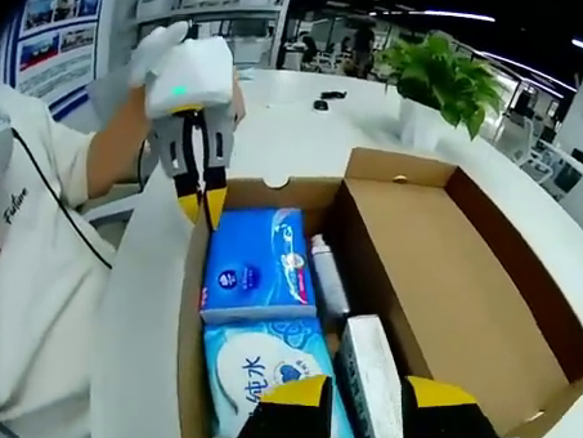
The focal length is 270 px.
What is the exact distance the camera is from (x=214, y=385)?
15.6 cm

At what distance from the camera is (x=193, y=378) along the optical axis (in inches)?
5.91

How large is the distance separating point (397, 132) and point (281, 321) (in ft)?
2.41

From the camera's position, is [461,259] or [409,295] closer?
[409,295]

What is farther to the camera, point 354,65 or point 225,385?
point 354,65

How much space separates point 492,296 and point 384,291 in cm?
10.6

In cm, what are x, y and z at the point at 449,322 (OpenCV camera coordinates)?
(11.4, 7.5, 16.3)

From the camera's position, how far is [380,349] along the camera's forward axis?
17.1 centimetres

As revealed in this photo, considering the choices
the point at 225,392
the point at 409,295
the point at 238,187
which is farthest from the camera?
the point at 238,187

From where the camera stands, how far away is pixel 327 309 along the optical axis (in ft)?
0.79

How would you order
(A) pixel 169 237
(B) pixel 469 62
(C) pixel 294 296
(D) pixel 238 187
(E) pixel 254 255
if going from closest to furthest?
(C) pixel 294 296
(E) pixel 254 255
(D) pixel 238 187
(A) pixel 169 237
(B) pixel 469 62

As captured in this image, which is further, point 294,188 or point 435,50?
point 435,50

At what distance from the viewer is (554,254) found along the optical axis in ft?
1.24

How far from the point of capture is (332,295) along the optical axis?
24.9cm

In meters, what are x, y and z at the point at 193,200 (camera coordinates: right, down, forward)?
(-0.099, -0.021, 0.260)

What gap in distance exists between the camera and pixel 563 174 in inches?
80.89

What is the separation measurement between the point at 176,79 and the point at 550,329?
382 mm

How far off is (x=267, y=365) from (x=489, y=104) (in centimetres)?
74.7

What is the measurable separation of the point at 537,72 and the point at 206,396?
597.8 cm

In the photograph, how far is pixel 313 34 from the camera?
14.531ft

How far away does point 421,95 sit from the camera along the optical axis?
602 millimetres

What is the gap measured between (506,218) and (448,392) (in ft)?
0.81

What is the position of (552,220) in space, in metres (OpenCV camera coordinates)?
(0.715, -0.025, 0.495)
